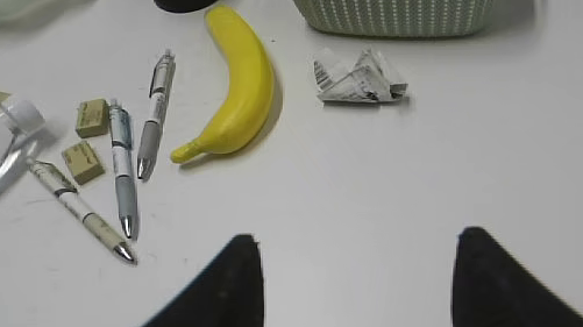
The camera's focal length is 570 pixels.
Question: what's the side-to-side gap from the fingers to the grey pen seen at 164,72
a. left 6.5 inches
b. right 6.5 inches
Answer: a

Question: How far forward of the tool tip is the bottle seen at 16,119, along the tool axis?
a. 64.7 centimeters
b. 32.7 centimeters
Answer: b

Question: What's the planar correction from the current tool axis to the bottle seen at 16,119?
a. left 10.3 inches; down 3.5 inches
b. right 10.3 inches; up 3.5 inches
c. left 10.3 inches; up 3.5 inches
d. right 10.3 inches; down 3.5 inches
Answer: a

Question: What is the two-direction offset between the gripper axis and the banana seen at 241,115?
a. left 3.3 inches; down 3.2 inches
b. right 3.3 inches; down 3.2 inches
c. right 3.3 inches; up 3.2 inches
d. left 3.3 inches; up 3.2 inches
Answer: a

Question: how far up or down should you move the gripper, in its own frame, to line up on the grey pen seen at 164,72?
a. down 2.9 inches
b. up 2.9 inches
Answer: a

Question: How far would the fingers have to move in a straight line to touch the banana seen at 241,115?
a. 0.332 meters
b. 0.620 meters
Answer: a

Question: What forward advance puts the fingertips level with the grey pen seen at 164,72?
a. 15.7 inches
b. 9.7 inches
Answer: a

